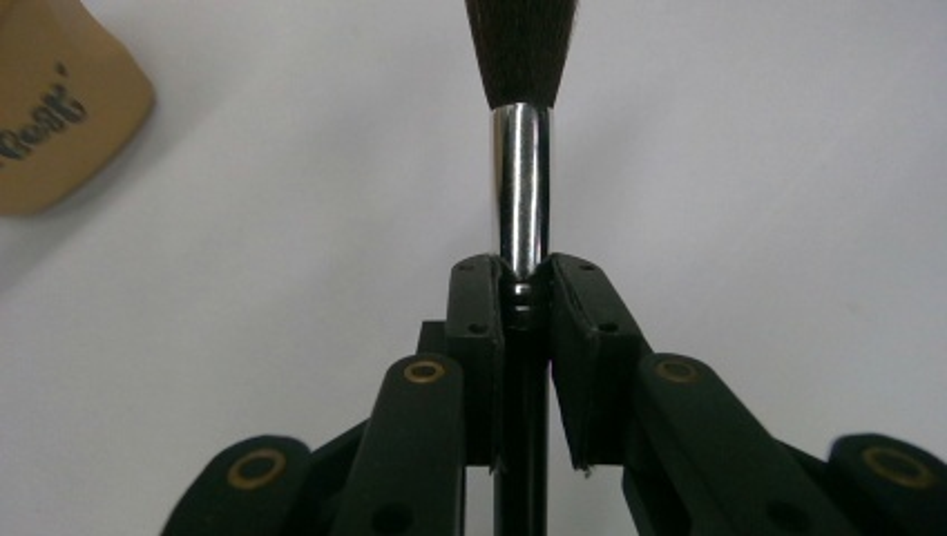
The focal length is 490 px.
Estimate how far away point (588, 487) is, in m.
0.15
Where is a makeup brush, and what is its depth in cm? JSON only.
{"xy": [521, 27], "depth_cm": 8.5}
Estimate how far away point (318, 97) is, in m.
0.19
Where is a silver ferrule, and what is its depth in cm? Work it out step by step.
Location: (521, 119)
Edge pixels: (521, 103), (521, 280)
Span in pixels = 280 − 103 = 177 px
Actual span ≈ 3.2 cm
Depth = focal length × actual span ÷ span in pixels = 490 × 3.2 ÷ 177 = 8.9 cm
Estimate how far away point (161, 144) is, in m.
0.19
